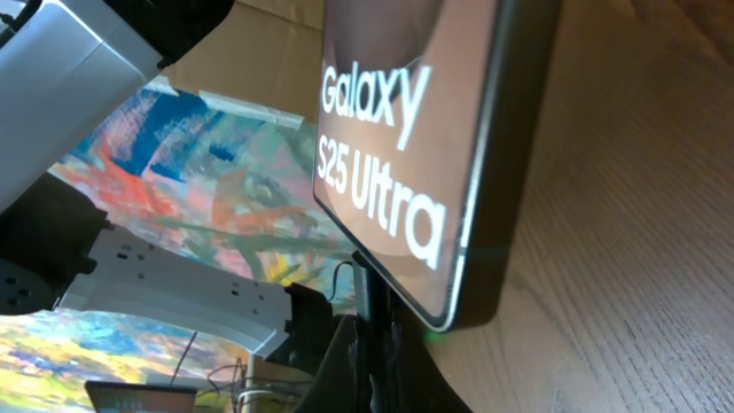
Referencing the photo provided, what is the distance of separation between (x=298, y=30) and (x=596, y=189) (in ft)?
2.250

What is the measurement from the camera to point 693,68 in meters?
0.225

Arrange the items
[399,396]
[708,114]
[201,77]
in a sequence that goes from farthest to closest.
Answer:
[201,77]
[708,114]
[399,396]

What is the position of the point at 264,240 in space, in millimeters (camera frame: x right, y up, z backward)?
(-322, -115, -1207)

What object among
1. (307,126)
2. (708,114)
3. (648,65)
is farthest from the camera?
(307,126)

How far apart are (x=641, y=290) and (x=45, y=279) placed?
403 mm

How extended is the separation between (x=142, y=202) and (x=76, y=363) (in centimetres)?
115.0

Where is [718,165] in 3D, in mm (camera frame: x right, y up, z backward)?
(197, 22, -205)

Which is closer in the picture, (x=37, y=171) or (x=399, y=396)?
(x=399, y=396)

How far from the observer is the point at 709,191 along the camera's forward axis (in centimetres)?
20.6

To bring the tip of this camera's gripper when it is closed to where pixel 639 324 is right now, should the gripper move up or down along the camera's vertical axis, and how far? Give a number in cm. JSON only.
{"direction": "down", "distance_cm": 3.9}

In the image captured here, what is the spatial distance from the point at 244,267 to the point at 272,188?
38.0cm

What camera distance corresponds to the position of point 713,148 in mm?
208

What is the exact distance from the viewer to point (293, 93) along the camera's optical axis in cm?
85.1

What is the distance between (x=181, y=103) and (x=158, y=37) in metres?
0.754

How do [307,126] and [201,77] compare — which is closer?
[201,77]

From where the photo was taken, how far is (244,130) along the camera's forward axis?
92.3 cm

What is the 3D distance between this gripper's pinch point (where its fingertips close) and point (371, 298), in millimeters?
15

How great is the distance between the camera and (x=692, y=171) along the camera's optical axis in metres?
0.216

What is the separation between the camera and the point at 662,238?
0.224m

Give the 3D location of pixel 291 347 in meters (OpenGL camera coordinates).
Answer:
(-0.076, -0.151, -0.393)

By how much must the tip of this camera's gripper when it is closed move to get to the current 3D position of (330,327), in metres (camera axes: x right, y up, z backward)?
(-0.038, -0.106, -0.333)

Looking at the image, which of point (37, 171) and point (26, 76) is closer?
point (26, 76)

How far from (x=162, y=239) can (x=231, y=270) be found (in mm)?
248

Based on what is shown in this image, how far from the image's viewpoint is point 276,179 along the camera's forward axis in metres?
1.044

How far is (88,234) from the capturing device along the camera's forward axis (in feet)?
0.991

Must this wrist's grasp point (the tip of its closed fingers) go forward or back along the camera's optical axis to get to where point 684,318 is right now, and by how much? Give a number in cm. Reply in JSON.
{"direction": "forward", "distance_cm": 11.2}
